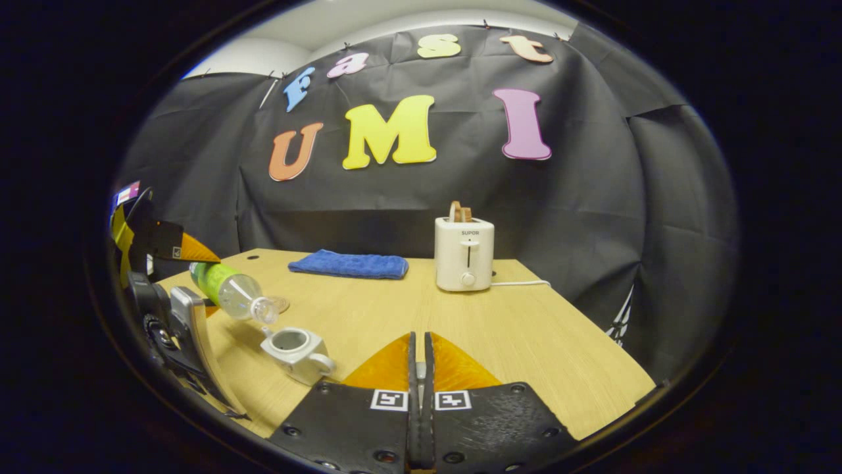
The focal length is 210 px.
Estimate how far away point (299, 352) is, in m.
0.152
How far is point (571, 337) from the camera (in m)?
0.228
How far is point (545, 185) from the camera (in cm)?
53.6
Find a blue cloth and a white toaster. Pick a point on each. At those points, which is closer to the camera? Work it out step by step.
Blue cloth: pixel (325, 262), depth ≈ 58.9 cm
White toaster: pixel (463, 254), depth ≈ 42.5 cm
Depths: 42.5 < 58.9
Answer: white toaster
